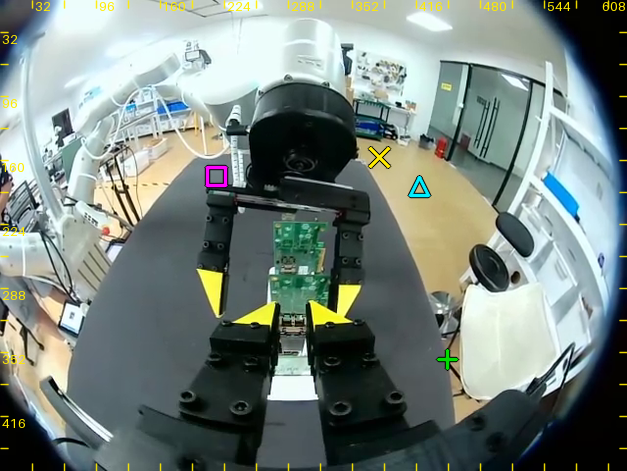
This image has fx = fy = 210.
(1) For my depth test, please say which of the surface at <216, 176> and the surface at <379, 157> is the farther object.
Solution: surface at <379, 157>
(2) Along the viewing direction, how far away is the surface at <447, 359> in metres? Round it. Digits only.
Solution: 0.2
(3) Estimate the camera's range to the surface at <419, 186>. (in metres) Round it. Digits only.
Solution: 2.3
